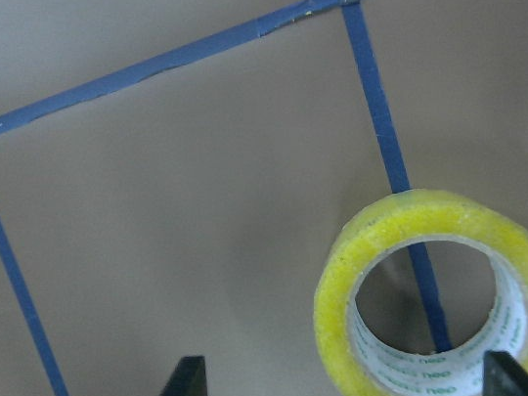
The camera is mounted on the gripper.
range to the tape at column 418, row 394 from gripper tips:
8 cm
